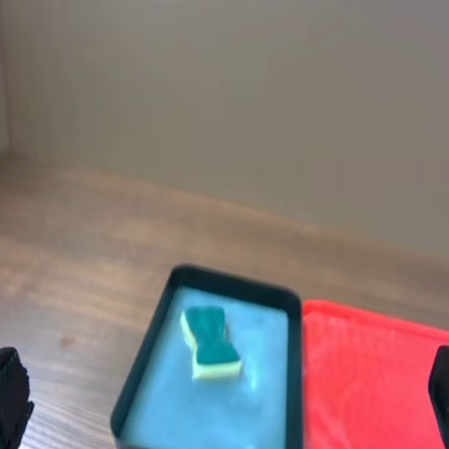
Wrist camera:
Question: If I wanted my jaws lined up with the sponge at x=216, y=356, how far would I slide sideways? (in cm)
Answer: Left 1.5 centimetres

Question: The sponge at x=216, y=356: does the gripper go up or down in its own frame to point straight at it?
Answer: Down

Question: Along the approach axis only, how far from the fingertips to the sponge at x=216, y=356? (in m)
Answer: About 0.282 metres

